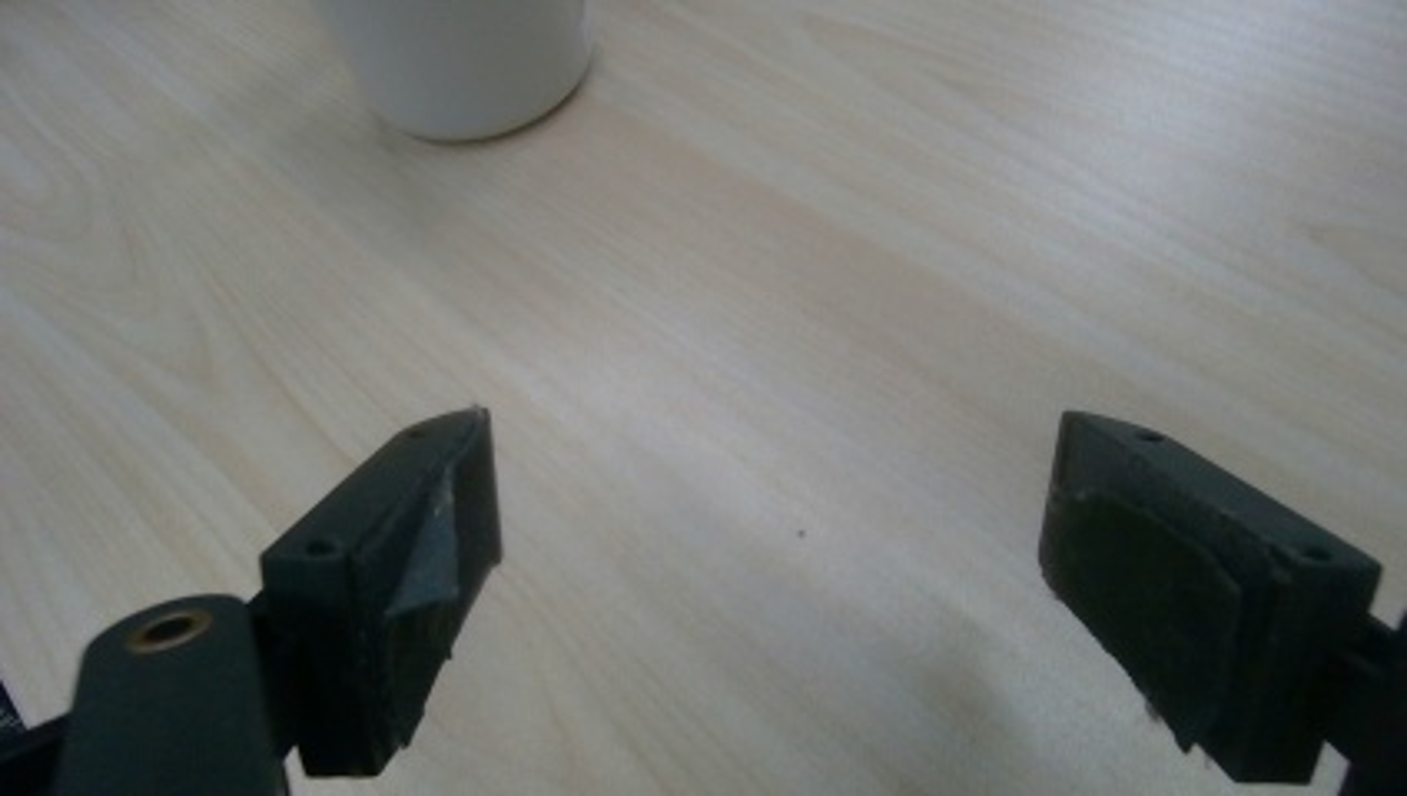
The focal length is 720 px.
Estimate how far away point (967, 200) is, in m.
0.177
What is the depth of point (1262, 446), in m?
0.138
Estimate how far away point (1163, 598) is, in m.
0.076
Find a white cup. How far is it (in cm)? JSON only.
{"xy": [466, 64], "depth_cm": 18.6}
